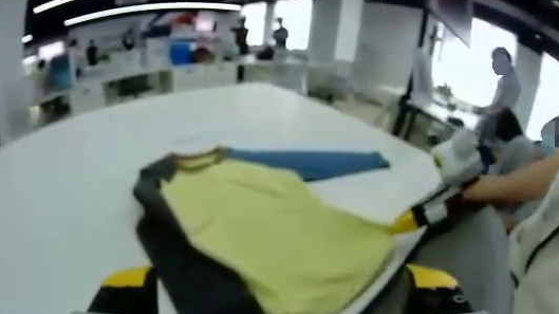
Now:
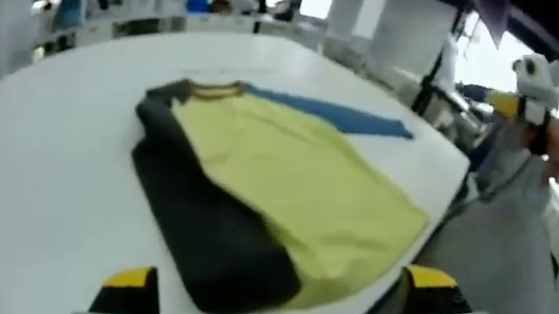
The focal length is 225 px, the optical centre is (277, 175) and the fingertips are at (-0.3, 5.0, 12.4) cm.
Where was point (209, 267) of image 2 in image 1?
[201, 310]
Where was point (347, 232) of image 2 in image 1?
[311, 275]
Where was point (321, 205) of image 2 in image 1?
[289, 256]
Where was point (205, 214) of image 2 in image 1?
[197, 271]
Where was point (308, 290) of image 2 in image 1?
out of view
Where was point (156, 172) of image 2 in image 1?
[158, 240]
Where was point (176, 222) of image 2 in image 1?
[174, 280]
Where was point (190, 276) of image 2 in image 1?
out of view
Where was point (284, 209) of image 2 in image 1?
[256, 264]
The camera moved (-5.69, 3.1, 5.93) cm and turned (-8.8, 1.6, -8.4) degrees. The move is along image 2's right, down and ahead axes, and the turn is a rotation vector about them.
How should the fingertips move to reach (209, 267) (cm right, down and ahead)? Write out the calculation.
Same point in image 1: (201, 310)
Lens distortion: too large to triangulate
Depth ≈ 15.6 cm
Right of the camera ≈ -5.2 cm
Down from the camera ≈ 7.0 cm
Offset = (right, down, depth) - fingertips = (-5.2, 7.0, 15.6) - (-0.3, 5.0, 12.4) = (-4.9, 2.0, 3.2) cm
Between the fingers? no
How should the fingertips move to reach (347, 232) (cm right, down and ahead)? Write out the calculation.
Same point in image 1: (311, 275)
Lens distortion: small
With the camera's turn undone = (311, 275) rotated by (8.8, -1.6, 8.4) degrees = (291, 239)
Disparity in x = 291 - 347 = -56 px
Pixels from centre = 291 - 277 = 14 px
Depth = (focal length × move right - pixels from centre × move ahead) / disparity = (225 × (-5.69) - 14 × 5.93) / (-56) = (-1280.25 - 83.02) / (-56) = -1363.27 / (-56) = 24.3 cm
Right of the camera ≈ 7.9 cm
Down from the camera ≈ 6.5 cm
Offset = (right, down, depth) - fingertips = (7.9, 6.5, 24.3) - (-0.3, 5.0, 12.4) = (8.2, 1.5, 11.9) cm
Between the fingers? no
